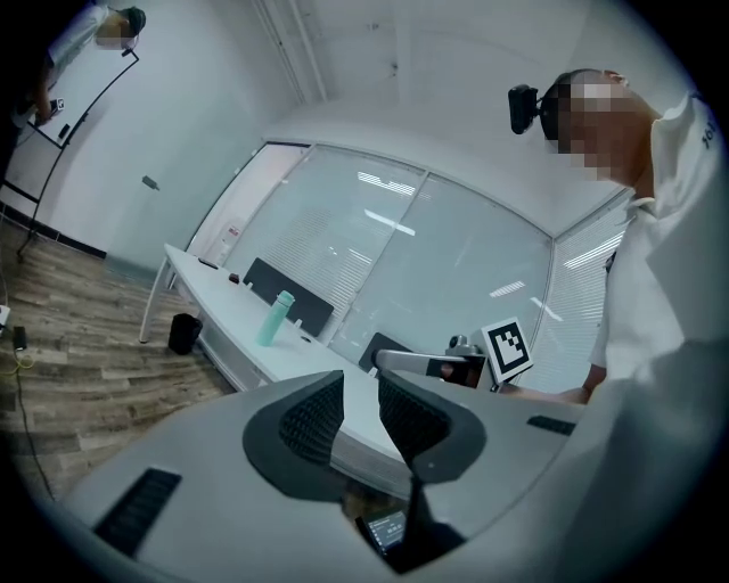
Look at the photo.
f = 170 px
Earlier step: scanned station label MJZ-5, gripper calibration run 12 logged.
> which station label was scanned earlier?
MJZ-5
> Is the gap between the camera and the cup seen at column 273, row 319 smaller than 140 centimeters?
Yes
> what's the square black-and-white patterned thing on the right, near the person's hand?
It's a fiducial marker, like an ArUco or AprilTag.
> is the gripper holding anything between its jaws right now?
No, nothing
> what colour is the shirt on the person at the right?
The shirt is white.
